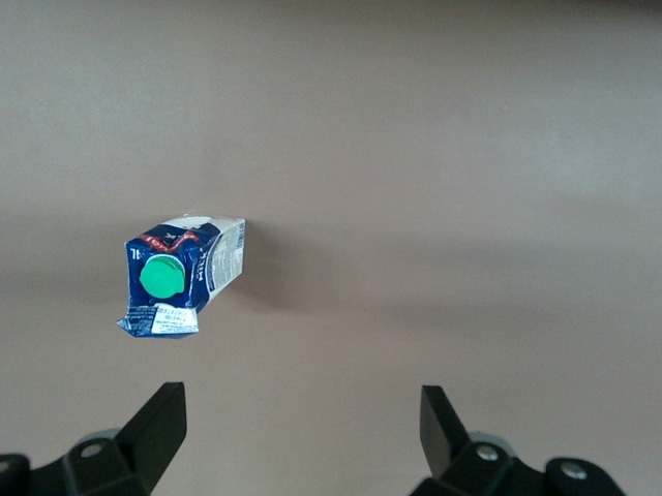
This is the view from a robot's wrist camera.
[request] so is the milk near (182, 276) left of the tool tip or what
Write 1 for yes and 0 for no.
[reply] 1
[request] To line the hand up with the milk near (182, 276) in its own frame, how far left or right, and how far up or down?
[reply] Go 10.3 centimetres left and 2.3 centimetres up.
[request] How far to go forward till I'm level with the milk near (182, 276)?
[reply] I'd say 14.4 centimetres.
